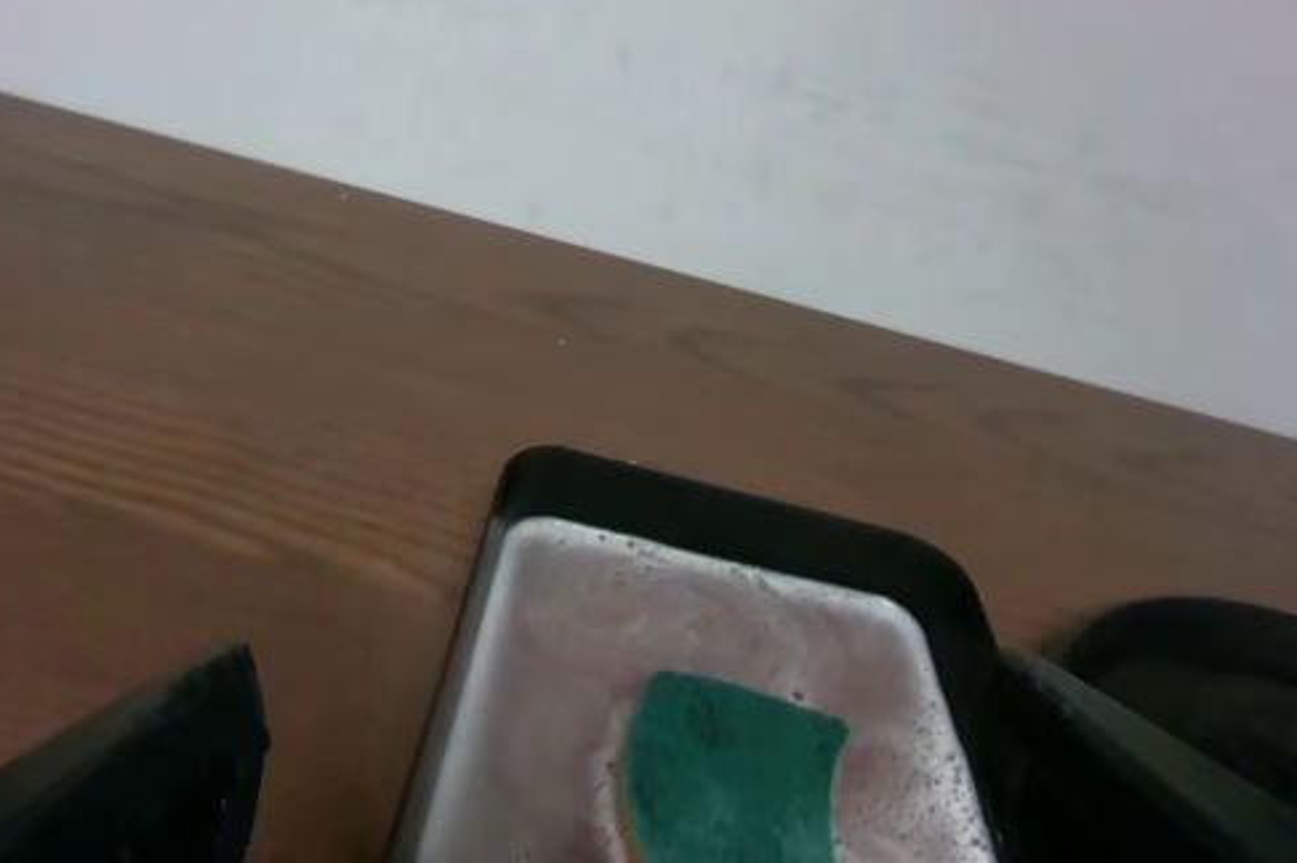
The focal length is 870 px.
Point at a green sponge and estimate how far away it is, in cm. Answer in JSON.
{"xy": [731, 757], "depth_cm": 24.5}
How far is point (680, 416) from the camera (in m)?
0.451
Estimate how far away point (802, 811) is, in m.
0.239
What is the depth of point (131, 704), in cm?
7.5
